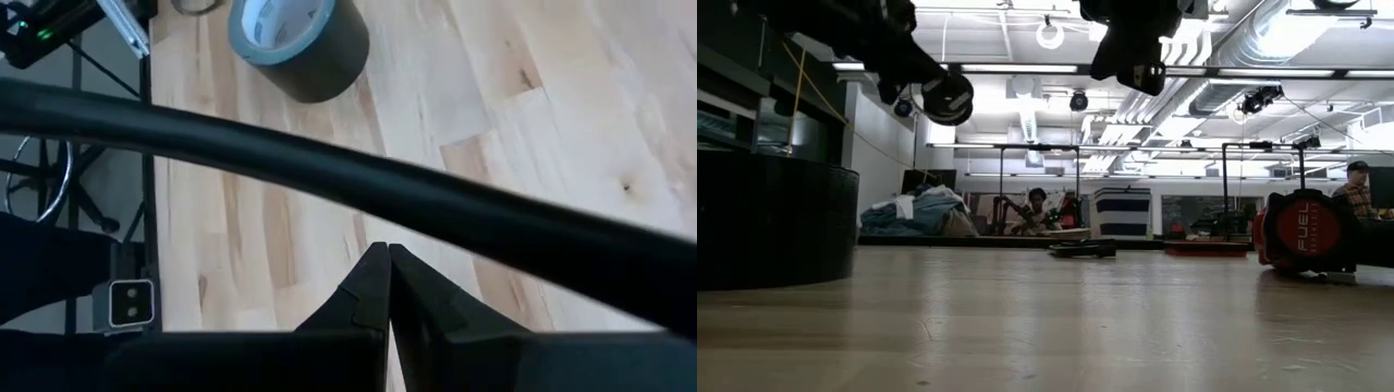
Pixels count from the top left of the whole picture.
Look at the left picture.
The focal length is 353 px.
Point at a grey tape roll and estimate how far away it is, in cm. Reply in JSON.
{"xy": [299, 39], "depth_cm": 26.9}
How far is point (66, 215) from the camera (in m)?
1.537
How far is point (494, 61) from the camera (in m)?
0.284
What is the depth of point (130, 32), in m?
0.452
